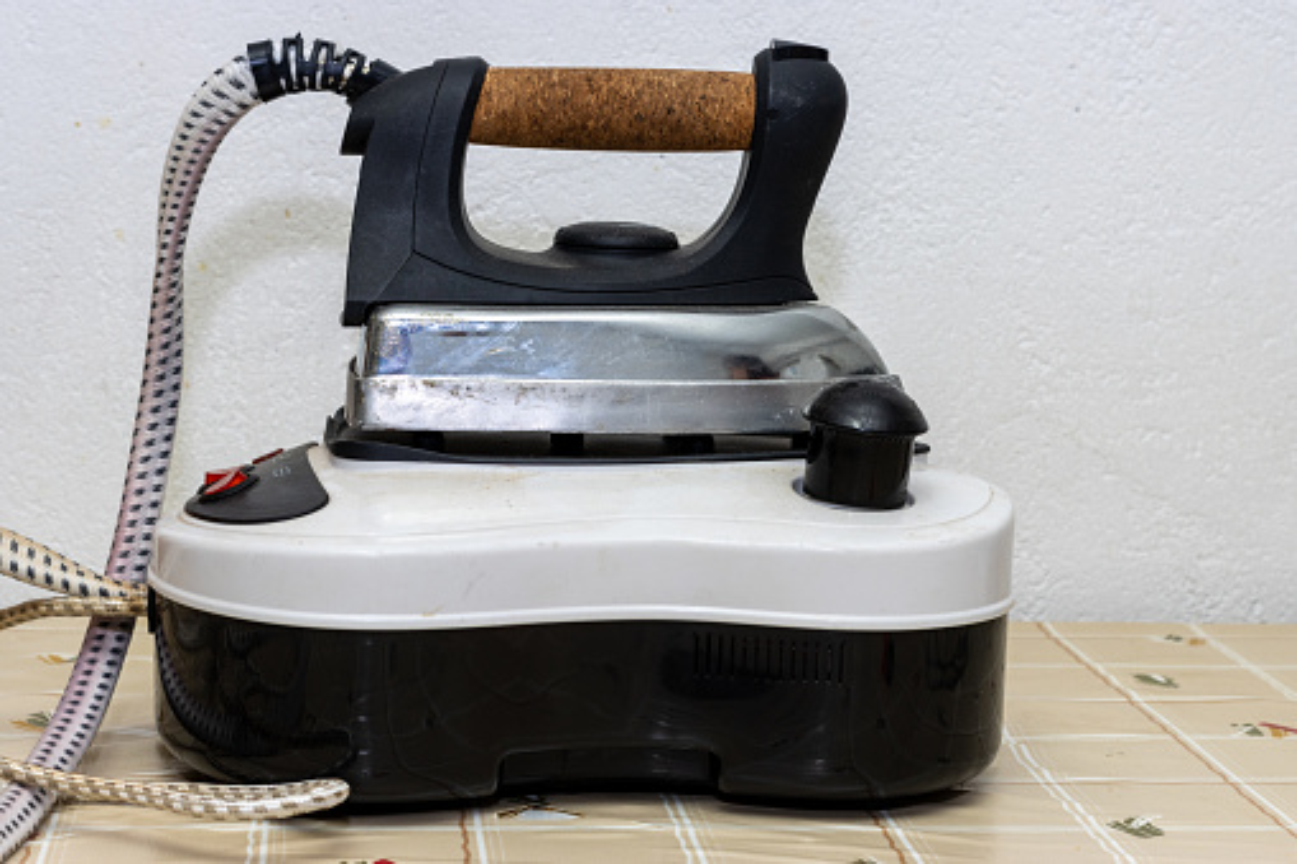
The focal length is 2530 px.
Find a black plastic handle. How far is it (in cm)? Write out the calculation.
Pixel: (566, 273)
Edge pixels: (352, 223), (816, 192)
Size in pixels = √((816 − 352)² + (223 − 192)²) = 465 px
Physical size ≈ 19.6 cm
Distance from the camera = focal length × physical size / size in pixels = 2530 × 19.6 / 465 = 106.6 cm
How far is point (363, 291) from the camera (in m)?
1.049
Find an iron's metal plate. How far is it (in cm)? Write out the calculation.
Pixel: (602, 370)
Edge pixels: (352, 375), (882, 365)
Size in pixels = √((882 − 352)² + (375 − 365)²) = 530 px
Physical size ≈ 21.5 cm
Distance from the camera = focal length × physical size / size in pixels = 2530 × 21.5 / 530 = 102.6 cm
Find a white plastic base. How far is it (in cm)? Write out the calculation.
Pixel: (594, 549)
Edge pixels: (159, 549), (1007, 549)
Size in pixels = 1007 − 159 = 848 px
Physical size ≈ 31.8 cm
Distance from the camera = focal length × physical size / size in pixels = 2530 × 31.8 / 848 = 94.9 cm
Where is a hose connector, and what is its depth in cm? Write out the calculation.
Pixel: (314, 70)
Edge pixels: (248, 62), (396, 75)
Size in pixels = √((396 − 248)² + (75 − 62)²) = 149 px
Physical size ≈ 6.3 cm
Distance from the camera = focal length × physical size / size in pixels = 2530 × 6.3 / 149 = 107.0 cm
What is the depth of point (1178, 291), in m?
1.294
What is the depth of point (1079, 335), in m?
1.294
